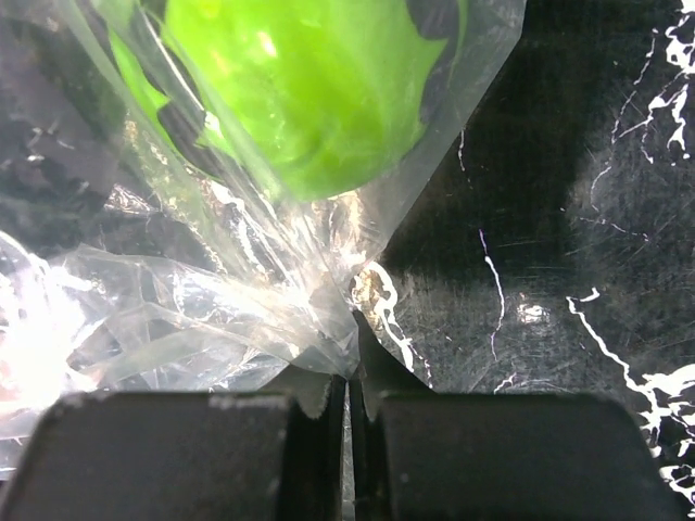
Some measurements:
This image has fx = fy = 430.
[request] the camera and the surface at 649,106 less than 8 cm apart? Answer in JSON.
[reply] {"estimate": false}
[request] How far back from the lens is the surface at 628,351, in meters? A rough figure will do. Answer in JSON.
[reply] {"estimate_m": 0.15}
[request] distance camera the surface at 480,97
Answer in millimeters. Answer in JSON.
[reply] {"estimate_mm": 136}
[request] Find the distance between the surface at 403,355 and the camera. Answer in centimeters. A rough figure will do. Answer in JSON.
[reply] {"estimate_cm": 18}
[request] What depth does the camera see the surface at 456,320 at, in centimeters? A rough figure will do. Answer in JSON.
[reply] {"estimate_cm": 17}
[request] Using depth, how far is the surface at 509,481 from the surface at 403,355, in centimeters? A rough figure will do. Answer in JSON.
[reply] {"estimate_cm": 16}
